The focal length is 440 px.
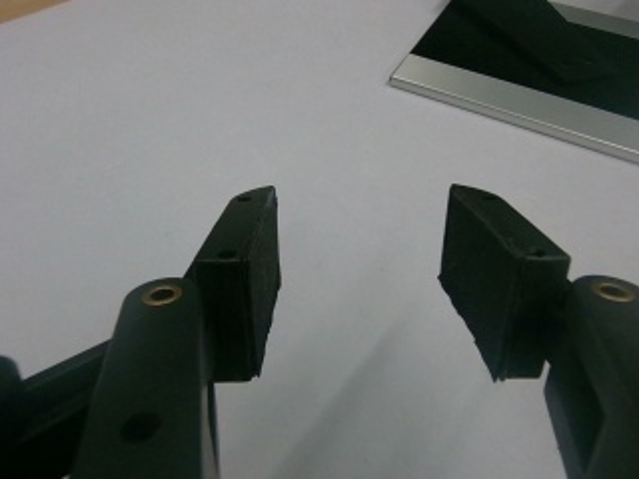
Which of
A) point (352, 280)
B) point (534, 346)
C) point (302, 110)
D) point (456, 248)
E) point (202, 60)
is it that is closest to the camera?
point (534, 346)

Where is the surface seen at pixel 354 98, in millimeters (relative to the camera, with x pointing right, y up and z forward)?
(20, 80, 246)

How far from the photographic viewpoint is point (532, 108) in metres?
0.242

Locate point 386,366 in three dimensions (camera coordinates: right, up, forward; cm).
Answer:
(2.3, -4.3, 14.8)

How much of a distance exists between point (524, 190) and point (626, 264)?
53mm

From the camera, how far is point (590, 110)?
24.3cm

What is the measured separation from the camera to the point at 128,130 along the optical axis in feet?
0.735

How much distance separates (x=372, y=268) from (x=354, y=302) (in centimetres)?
1.8

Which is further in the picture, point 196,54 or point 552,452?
point 196,54

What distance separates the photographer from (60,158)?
0.687 feet

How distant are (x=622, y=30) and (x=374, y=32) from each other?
185mm

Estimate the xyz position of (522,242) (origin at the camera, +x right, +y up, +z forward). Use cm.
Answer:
(3.9, -0.1, 8.1)

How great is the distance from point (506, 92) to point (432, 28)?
0.082 meters

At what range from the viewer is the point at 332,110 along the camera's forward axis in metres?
0.239

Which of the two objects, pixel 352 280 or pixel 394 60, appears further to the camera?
pixel 394 60

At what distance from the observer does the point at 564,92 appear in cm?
25.4

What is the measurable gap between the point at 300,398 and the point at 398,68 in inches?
8.13

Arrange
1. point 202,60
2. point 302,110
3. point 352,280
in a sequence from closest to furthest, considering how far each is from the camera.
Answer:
point 352,280, point 302,110, point 202,60

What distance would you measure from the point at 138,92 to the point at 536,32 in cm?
26.0

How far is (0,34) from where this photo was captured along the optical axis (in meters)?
0.283

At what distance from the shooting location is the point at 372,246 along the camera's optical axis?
0.180m

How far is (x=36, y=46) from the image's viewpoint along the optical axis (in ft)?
0.900

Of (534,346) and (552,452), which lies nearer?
(534,346)
